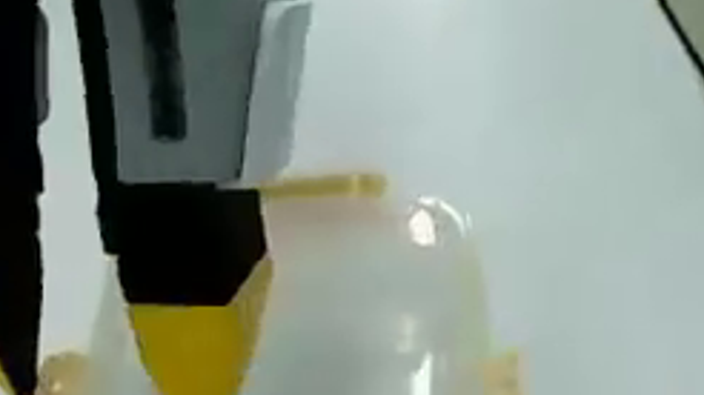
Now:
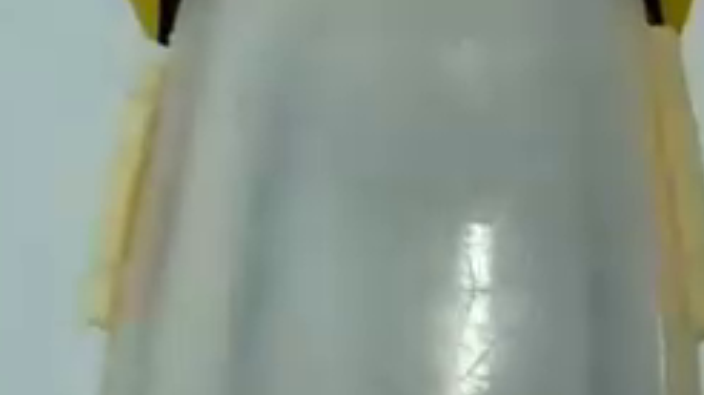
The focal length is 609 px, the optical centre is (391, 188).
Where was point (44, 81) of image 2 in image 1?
out of view
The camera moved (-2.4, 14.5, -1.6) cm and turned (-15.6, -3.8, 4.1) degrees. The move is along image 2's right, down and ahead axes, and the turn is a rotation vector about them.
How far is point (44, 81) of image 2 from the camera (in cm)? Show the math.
Match in image 1: out of view, so can't triangulate
Depth by eye ~ 23.4 cm
